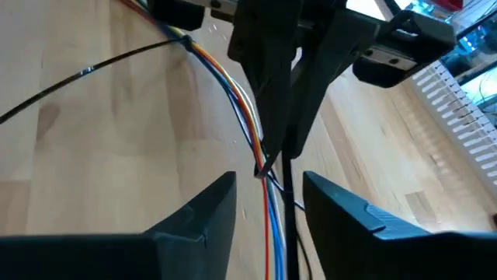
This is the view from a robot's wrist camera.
> How much farther forward along the gripper's pointing direction is the thin black strip at 16,110 than the fingertips in inches? Just the number.
2.5
> how far left right up down to get on the thin black strip at 16,110
In inches, please. Just the number. Positive means right and up.
(-6.4, +0.7)
